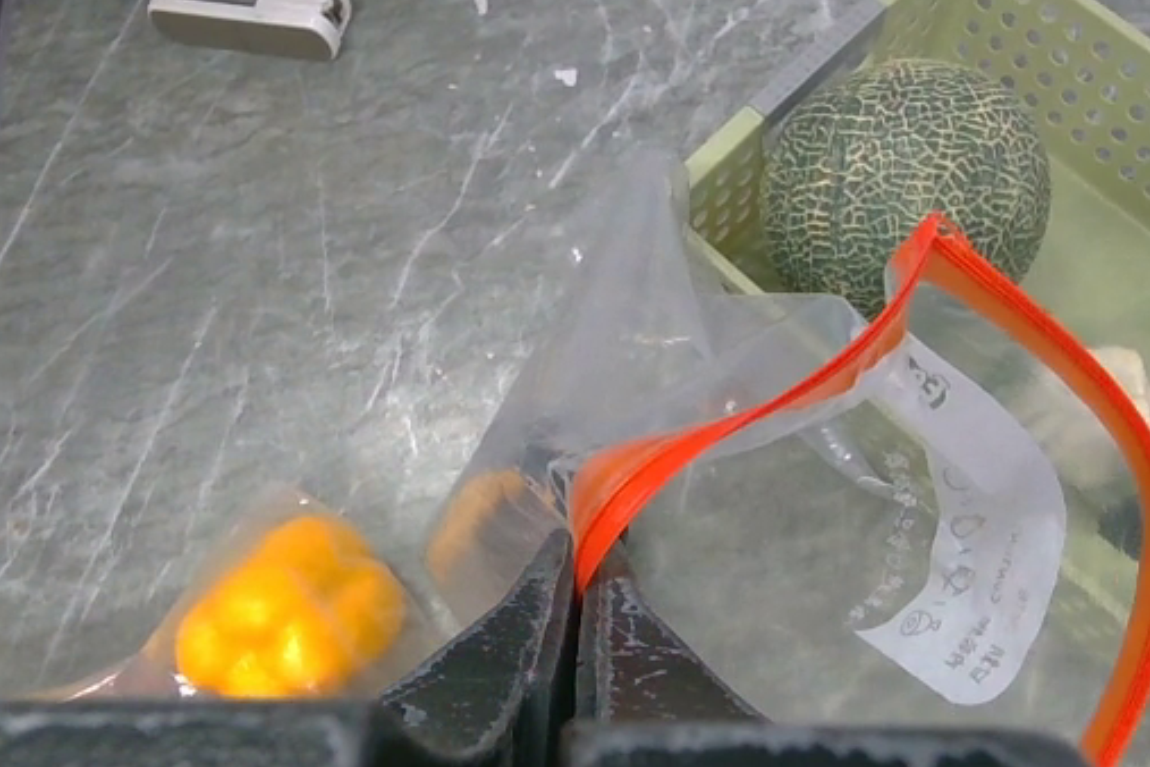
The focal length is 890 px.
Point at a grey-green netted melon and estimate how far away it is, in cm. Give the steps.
Location: (917, 135)
Opposite edges: (763, 218), (1045, 149)
Span in the image = √((1045 − 763)² + (218 − 149)²) = 290 px
Real span ≈ 11.1 cm
Distance = focal length × real span ÷ span in the image = 890 × 11.1 ÷ 290 = 34.1 cm
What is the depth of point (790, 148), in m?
0.359
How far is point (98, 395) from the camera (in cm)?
44.5
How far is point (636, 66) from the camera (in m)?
0.485
